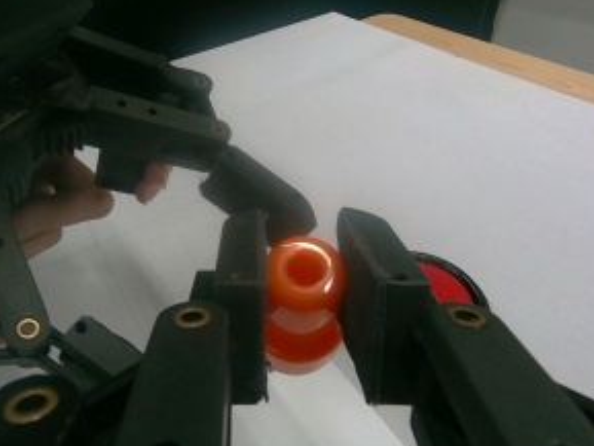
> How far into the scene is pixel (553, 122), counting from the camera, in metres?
0.365 m
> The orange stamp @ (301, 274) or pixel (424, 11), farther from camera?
pixel (424, 11)
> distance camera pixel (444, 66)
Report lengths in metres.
0.448 m
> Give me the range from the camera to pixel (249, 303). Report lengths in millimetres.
73 mm
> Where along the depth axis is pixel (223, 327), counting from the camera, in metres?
0.064 m
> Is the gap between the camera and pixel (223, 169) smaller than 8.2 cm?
no
